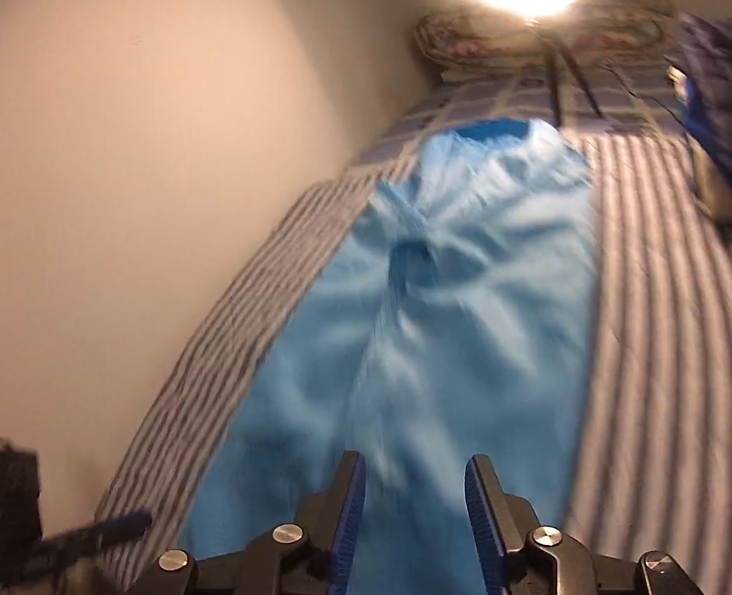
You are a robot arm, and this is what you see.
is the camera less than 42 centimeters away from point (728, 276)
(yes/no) yes
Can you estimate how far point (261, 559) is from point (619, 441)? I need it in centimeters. 20.7 centimeters
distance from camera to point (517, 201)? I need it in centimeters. 37.5 centimeters
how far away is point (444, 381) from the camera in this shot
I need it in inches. 9.8 inches
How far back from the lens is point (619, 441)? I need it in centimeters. 17.6 centimeters
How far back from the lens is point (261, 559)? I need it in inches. 2.5 inches
